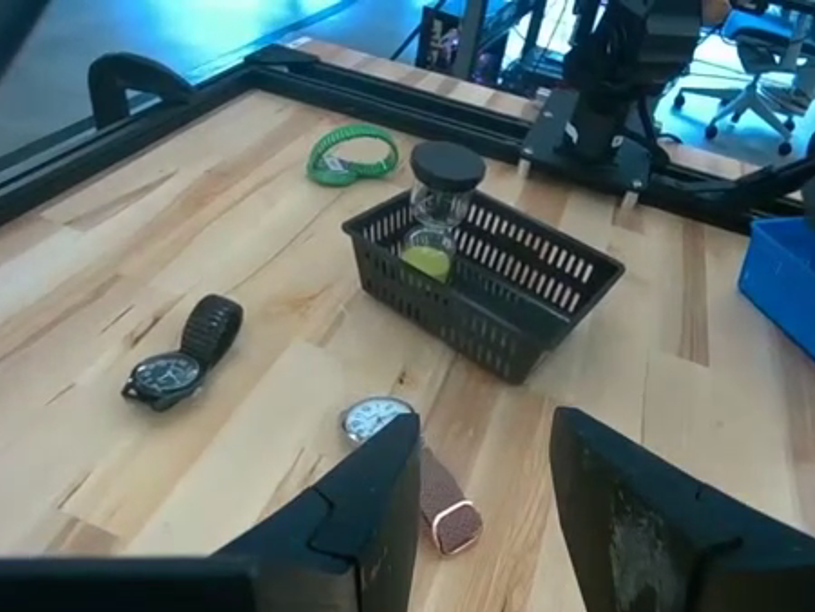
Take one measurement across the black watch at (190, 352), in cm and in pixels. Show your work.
Real size ≈ 7.4 cm
Endpoints: (142, 401), (238, 305)
Size in pixels = √((238 - 142)² + (401 - 305)²) = 136 px
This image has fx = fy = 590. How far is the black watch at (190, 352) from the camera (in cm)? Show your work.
Distance from the camera = focal length · real size / size in pixels = 590 · 7.4 / 136 = 32.1 cm
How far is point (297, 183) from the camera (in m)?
0.504
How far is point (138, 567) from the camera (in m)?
0.035
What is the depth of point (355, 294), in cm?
40.8
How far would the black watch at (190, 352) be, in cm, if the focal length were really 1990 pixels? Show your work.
Distance from the camera = focal length · real size / size in pixels = 1990 · 7.4 / 136 = 108.3 cm
